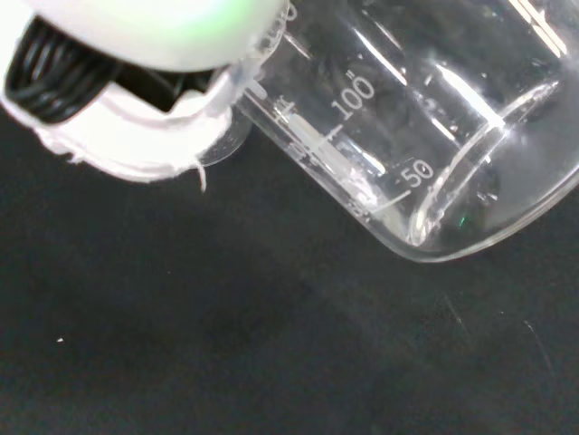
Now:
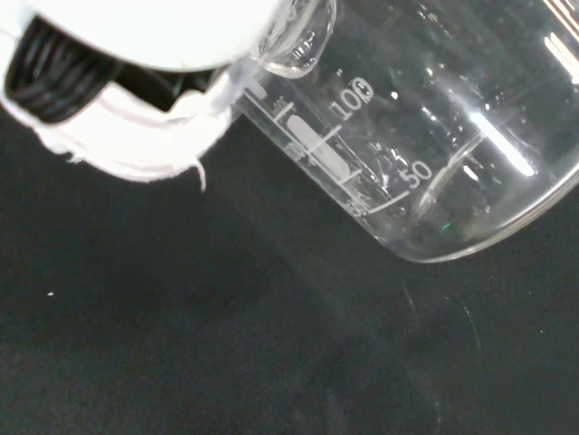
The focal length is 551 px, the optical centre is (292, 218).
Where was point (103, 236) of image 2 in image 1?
[111, 275]
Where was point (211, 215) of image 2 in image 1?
[222, 243]
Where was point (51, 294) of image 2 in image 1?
[60, 340]
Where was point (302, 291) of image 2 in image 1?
[331, 316]
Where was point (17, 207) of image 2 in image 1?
[23, 254]
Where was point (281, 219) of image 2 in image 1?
[299, 241]
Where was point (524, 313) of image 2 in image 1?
out of view
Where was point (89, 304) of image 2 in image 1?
[99, 347]
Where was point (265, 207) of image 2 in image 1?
[280, 230]
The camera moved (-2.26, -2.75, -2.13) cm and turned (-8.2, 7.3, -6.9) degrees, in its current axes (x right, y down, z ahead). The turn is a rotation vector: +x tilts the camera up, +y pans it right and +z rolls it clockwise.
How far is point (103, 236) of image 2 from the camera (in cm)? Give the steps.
Same point in image 1: (111, 275)
Lens distortion: small
Corrected for the turn = (111, 275) rotated by (8.2, -7.3, 6.9) degrees = (29, 169)
Shift in x = 29 - 103 = -74 px
Pixels from centre = 29 - 292 = -263 px
Depth = (focal length · move right - pixels from centre · move ahead) / shift = (551 · (-2.26) - (-263) · (-2.13)) / (-74) = (-1245.26 - 560.19) / (-74) = -1805.45 / (-74) = 24.4 cm
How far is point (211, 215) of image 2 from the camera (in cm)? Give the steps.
Same point in image 1: (222, 243)
Lens distortion: small
Corrected for the turn = (222, 243) rotated by (8.2, -7.3, 6.9) degrees = (151, 150)
Shift in y = 150 - 215 = -65 px
Pixels from centre = 150 - 218 = -68 px
Depth = (focal length · move down - pixels from centre · move ahead) / shift = (551 · (-2.75) - (-68) · (-2.13)) / (-65) = (-1515.25 - 144.84) / (-65) = -1660.09 / (-65) = 25.5 cm
